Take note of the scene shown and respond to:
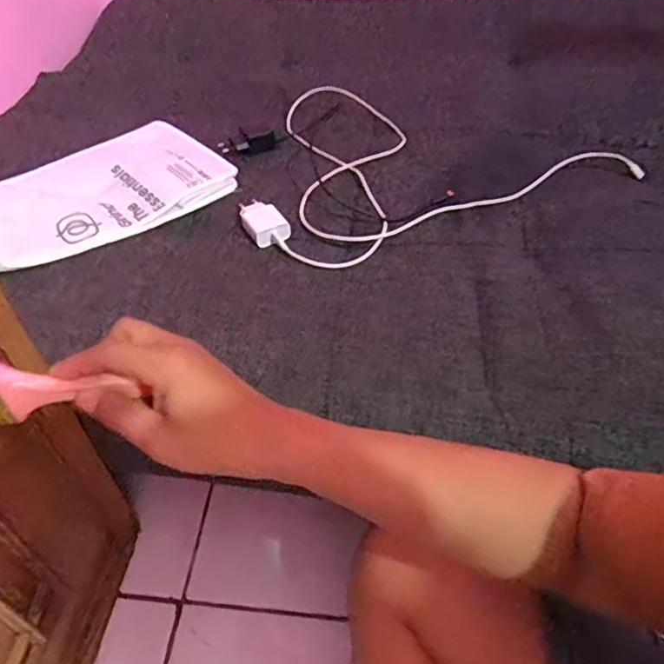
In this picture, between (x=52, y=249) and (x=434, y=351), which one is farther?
(x=52, y=249)

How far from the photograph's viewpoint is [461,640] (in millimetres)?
473

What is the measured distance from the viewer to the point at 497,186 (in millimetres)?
1017

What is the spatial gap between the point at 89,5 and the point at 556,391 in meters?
1.407

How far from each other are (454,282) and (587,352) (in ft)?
0.476

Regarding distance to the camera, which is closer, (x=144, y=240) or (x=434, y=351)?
(x=434, y=351)

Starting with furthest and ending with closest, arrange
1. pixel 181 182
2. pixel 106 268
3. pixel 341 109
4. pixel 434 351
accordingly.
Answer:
1. pixel 341 109
2. pixel 181 182
3. pixel 106 268
4. pixel 434 351

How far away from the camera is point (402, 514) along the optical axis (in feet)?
1.236

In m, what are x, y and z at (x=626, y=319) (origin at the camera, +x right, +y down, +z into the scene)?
(0.285, -0.013, 0.558)

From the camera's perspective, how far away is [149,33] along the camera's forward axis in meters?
1.045

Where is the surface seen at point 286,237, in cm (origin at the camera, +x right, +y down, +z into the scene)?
(-5.3, -11.0, 64.8)

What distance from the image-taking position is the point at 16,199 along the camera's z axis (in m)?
0.657

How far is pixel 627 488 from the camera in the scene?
0.381m

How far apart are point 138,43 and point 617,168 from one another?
2.885ft

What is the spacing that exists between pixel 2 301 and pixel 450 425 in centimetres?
38.8

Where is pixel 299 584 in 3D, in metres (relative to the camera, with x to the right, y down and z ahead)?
(-0.042, 0.318, 0.731)

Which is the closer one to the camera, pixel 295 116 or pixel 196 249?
pixel 196 249

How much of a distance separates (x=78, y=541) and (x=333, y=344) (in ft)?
1.190

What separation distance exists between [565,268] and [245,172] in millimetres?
427

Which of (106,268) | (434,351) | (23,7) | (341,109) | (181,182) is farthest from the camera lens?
(23,7)

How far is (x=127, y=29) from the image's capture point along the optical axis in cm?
107.8

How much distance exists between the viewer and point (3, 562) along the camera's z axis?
0.485 m

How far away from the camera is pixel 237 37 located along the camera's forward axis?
3.496 ft
